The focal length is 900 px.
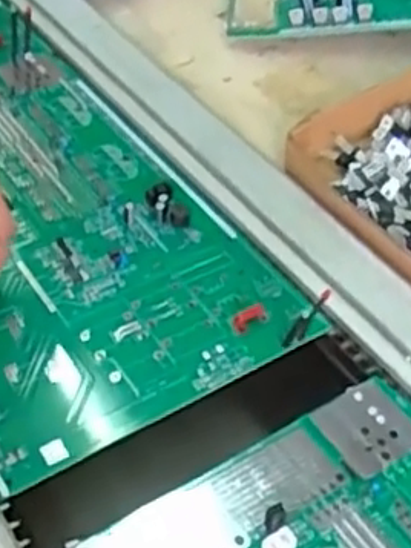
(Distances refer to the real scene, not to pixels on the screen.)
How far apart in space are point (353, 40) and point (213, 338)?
29.4cm

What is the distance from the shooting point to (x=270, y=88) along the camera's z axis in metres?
0.63

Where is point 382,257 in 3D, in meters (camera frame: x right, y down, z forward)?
(0.096, -0.010, 0.495)

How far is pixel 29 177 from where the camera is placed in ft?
1.81

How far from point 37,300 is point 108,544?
0.14 metres

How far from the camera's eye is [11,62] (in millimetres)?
644

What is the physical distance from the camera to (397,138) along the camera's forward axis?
56.1cm

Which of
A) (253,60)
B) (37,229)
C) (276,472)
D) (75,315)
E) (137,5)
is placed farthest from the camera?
(137,5)

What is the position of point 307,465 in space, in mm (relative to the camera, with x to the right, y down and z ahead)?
(45, 84, 409)

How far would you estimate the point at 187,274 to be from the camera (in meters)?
0.49

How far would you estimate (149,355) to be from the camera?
44.7 cm

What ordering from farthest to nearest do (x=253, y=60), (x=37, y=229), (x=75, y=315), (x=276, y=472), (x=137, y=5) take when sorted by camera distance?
(x=137, y=5)
(x=253, y=60)
(x=37, y=229)
(x=75, y=315)
(x=276, y=472)

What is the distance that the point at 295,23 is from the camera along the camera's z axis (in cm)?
64.4

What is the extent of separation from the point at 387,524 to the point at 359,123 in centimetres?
27.1

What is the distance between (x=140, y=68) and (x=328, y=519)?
1.215ft

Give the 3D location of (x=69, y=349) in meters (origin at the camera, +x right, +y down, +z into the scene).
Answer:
(-0.067, 0.037, 0.447)

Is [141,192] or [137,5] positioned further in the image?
[137,5]

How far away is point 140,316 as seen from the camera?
1.535ft

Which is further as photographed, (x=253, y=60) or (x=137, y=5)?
(x=137, y=5)

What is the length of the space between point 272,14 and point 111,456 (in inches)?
15.30

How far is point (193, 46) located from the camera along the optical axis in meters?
0.68

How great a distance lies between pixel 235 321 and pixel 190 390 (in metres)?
0.05

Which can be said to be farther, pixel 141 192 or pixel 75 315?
pixel 141 192
